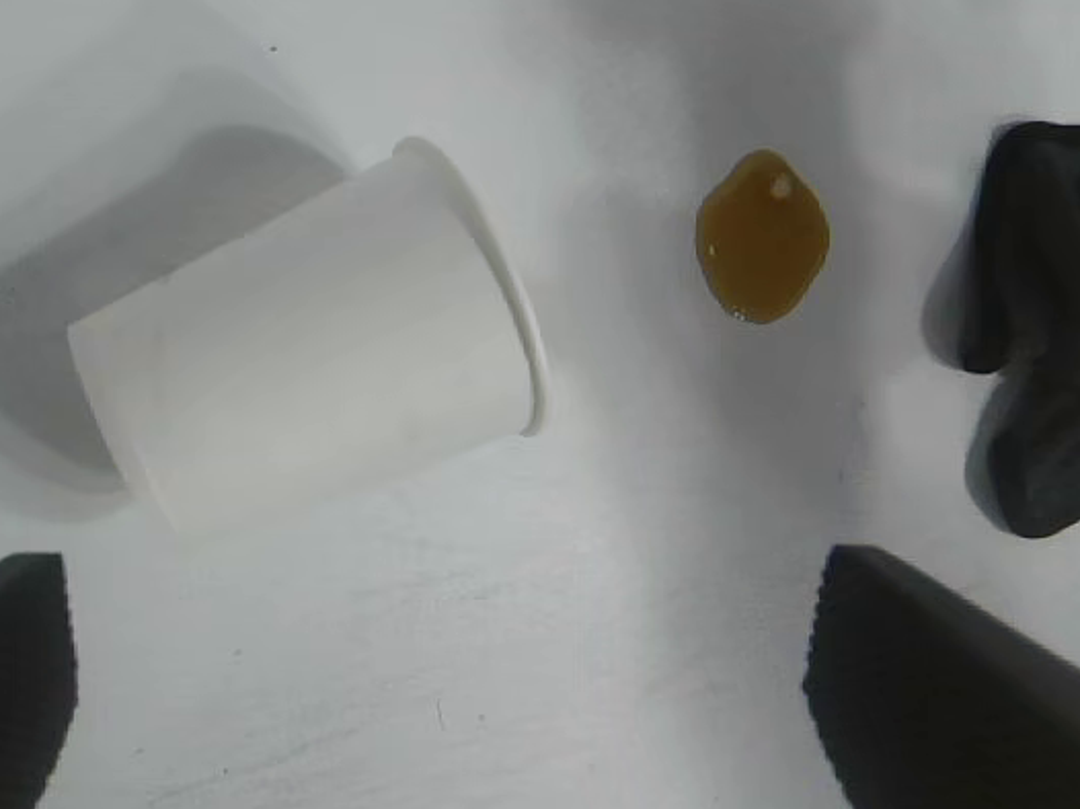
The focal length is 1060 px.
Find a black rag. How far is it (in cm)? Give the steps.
Location: (1037, 382)
Edge pixels: (1028, 122), (1028, 536)
Span in pixels = 536 − 122 = 414 px
True span ≈ 13.0 cm
Distance = focal length × true span ÷ span in pixels = 1060 × 13.0 ÷ 414 = 33.3 cm
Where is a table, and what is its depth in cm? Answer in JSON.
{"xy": [463, 690], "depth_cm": 27.2}
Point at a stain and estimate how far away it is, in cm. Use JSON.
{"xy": [764, 237], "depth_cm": 29.4}
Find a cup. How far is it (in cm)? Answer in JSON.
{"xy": [309, 335], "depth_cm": 18.8}
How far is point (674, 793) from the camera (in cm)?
30.4
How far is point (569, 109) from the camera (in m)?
0.269
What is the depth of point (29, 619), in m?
0.111
